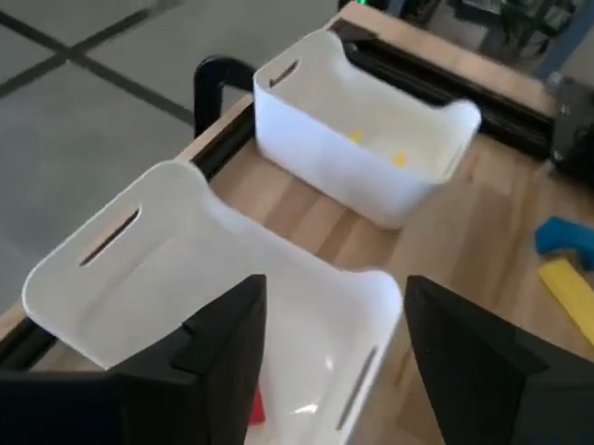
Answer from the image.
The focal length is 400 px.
Operator: Would you say the spot at pixel (540, 162) sits under 100 cm away from the camera? Return JSON.
Robot: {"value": true}
Operator: depth of the spot at pixel (532, 339)
[cm] A rough figure will do. Return JSON.
Robot: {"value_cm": 7}
Operator: Can you tell how far the spot at pixel (34, 50) is from the camera? [cm] A rough figure will do. Return JSON.
Robot: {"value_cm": 180}
Operator: Distance from camera: which is greater, the spot at pixel (14, 76) or the spot at pixel (220, 33)? Return JSON.
Robot: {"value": "spot at pixel (220, 33)"}
Operator: If you measured from the camera, how much farther would the spot at pixel (121, 89) be than the spot at pixel (573, 281)? [cm] A rough figure will do. Return JSON.
Robot: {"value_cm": 136}
Operator: distance the spot at pixel (121, 89) and the spot at pixel (34, 50)
[cm] A rough figure will do. Return JSON.
Robot: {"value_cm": 47}
